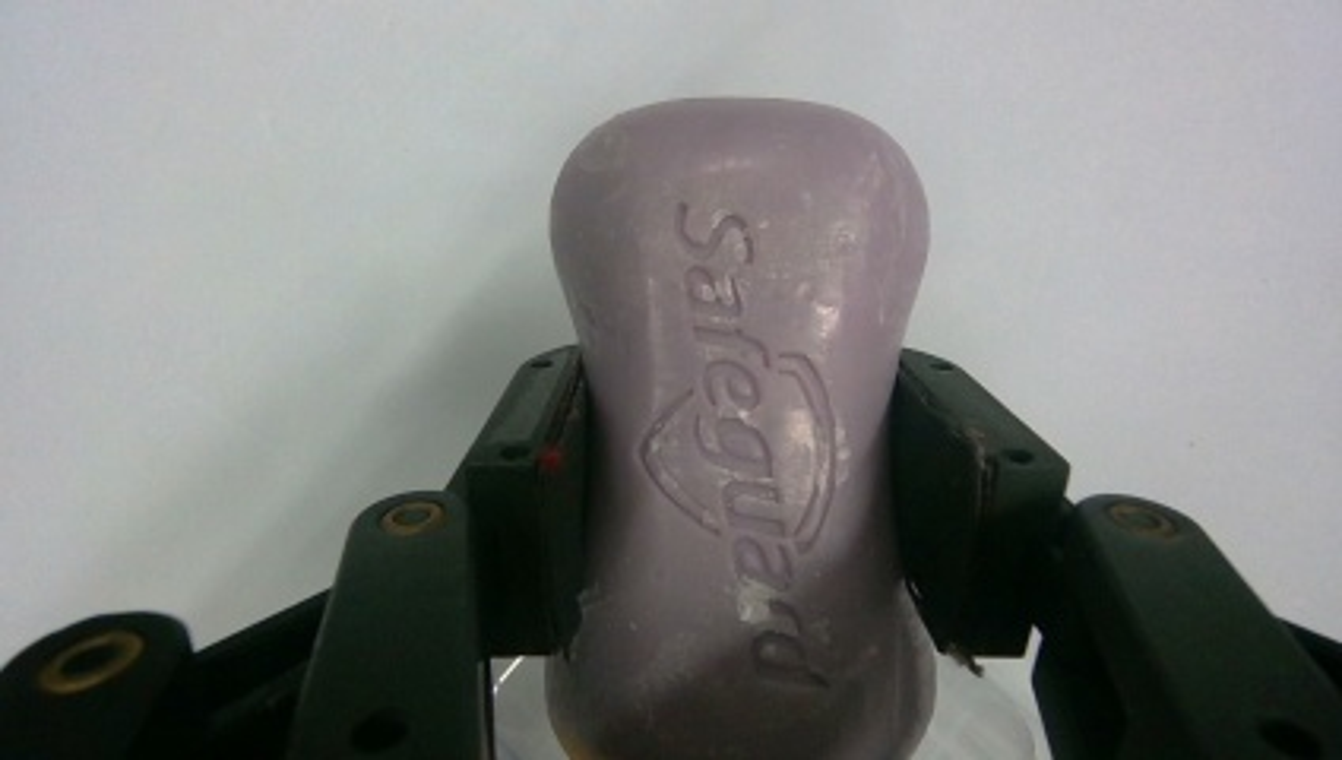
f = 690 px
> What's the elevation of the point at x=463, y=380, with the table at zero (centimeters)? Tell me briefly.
It's 0.0 cm up.
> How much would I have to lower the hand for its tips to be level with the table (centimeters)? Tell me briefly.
The drop is 7.2 cm.
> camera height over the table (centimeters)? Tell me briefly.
It's 18.6 cm up.
